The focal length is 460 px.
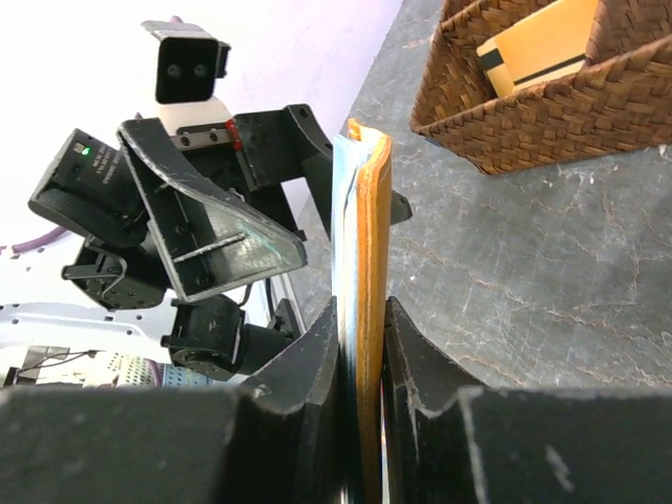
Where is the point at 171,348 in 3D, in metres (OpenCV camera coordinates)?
(-0.174, 0.102, 0.496)

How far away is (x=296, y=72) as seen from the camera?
0.730 metres

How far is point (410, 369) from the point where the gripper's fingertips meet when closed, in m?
0.064

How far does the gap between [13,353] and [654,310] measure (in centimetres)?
92.8

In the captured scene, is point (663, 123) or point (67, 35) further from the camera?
point (67, 35)

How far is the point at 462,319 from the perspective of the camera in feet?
1.099

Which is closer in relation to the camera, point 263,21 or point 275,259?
point 275,259

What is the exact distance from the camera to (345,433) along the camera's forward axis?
0.098m

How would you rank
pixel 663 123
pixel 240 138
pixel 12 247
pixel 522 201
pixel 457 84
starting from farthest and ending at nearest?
pixel 12 247 > pixel 457 84 > pixel 522 201 > pixel 240 138 > pixel 663 123

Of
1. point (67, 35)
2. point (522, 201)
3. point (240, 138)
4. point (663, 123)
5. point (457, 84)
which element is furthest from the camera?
point (67, 35)

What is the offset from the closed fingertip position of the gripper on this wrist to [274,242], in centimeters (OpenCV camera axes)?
(-3.8, -2.2, 6.6)

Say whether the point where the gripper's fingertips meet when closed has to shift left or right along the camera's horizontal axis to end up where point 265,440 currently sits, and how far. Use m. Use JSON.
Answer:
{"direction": "left", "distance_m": 0.017}

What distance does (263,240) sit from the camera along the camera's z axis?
0.220 meters

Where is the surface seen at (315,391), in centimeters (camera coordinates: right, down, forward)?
(-0.3, 2.3, 7.5)

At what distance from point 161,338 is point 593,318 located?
1.373 ft

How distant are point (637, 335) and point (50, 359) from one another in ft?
2.955

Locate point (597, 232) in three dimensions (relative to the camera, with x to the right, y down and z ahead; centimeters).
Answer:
(15.5, -1.1, 25.6)

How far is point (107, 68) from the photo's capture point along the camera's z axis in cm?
66.5

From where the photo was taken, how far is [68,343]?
0.486 metres

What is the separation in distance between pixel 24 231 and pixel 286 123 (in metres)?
0.268

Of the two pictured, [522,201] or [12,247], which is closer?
[522,201]

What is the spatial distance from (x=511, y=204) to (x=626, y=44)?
133 mm

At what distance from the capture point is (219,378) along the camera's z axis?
21.35 inches

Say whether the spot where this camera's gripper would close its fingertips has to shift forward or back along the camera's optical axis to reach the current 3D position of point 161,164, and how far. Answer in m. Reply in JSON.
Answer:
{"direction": "forward", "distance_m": 0.086}

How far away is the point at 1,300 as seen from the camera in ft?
1.401

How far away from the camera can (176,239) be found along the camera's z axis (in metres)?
0.247

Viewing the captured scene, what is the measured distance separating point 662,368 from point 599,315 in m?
0.043
